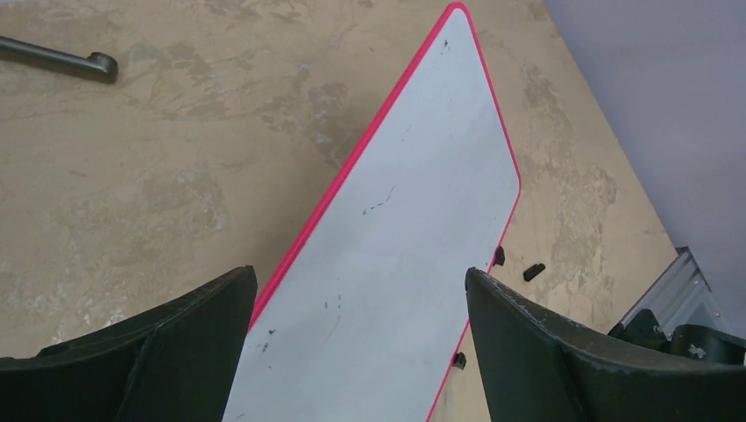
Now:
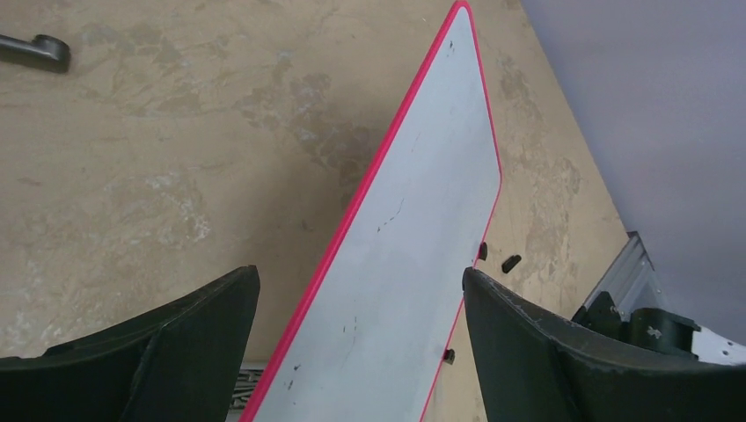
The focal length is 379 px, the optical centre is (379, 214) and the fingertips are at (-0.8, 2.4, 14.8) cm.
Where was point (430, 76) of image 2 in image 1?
[421, 71]
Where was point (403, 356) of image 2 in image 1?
[399, 347]
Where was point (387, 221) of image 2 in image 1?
[374, 205]
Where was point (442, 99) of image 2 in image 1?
[436, 95]
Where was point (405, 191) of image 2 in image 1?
[395, 179]
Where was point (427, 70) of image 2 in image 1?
[418, 66]
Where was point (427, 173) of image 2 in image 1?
[422, 165]
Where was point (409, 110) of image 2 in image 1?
[396, 102]
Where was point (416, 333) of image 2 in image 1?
[415, 327]
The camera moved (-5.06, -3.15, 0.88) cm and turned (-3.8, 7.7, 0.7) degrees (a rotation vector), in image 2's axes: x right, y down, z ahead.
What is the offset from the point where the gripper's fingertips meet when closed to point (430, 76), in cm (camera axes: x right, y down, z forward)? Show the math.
Match in image 1: (421, 71)
Lens distortion: small
Without the rotation = (421, 71) rotated by (3.8, -7.7, -0.7) degrees = (368, 42)
Parallax in x = 368 - 430 = -62 px
Pixels from centre = 368 - 379 = -11 px
Depth = (focal length × move right - pixels from centre × move ahead) / parallax = (379 × (-5.06) - (-11) × 0.88) / (-62) = (-1917.74 - (-9.68)) / (-62) = -1908.06 / (-62) = 30.8 cm
Right of the camera = (x - centre x) × depth / focal length = (430 - 379) × 30.8 / 379 = 4.1 cm
Down from the camera = (y - centre y) × depth / focal length = (76 - 214) × 30.8 / 379 = -11.2 cm
From the fingertips = (right, down, depth) - fingertips = (4.1, -11.2, 30.8) - (-0.8, 2.4, 14.8) = (4.9, -13.6, 16.0) cm
Is that point where the fingertips would close? no
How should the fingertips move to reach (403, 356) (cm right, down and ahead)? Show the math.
Match in image 1: (399, 347)
Lens distortion: small
Without the rotation = (399, 347) rotated by (3.8, -7.7, -0.7) degrees = (350, 320)
Parallax in x = 350 - 403 = -53 px
Pixels from centre = 350 - 379 = -29 px
Depth = (focal length × move right - pixels from centre × move ahead) / parallax = (379 × (-5.06) - (-29) × 0.88) / (-53) = (-1917.74 - (-25.52)) / (-53) = -1892.22 / (-53) = 35.7 cm
Right of the camera = (x - centre x) × depth / focal length = (403 - 379) × 35.7 / 379 = 2.3 cm
Down from the camera = (y - centre y) × depth / focal length = (356 - 214) × 35.7 / 379 = 13.4 cm
From the fingertips = (right, down, depth) - fingertips = (2.3, 13.4, 35.7) - (-0.8, 2.4, 14.8) = (3.1, 11.0, 20.9) cm
Is that point where the fingertips would close? no
